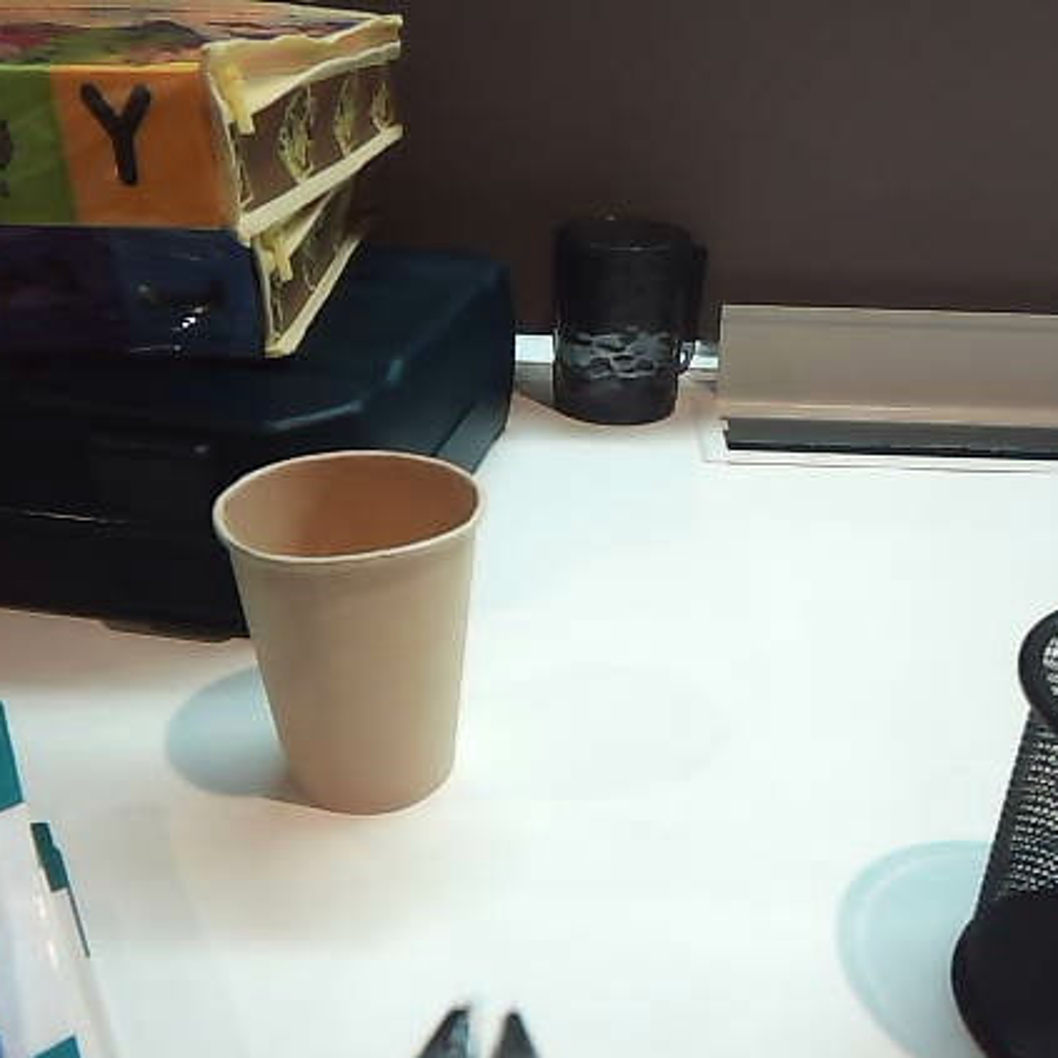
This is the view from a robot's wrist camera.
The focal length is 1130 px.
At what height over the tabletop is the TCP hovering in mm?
approximately 151 millimetres

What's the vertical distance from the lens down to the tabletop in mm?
approximately 231 millimetres

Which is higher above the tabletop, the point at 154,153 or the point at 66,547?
the point at 154,153

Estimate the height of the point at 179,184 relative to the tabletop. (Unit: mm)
approximately 161 millimetres

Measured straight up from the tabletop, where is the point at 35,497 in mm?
approximately 51 millimetres

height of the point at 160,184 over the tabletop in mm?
approximately 160 millimetres

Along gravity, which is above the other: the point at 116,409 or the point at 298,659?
the point at 116,409

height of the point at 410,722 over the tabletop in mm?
approximately 33 millimetres

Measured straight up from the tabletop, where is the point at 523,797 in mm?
approximately 0 millimetres

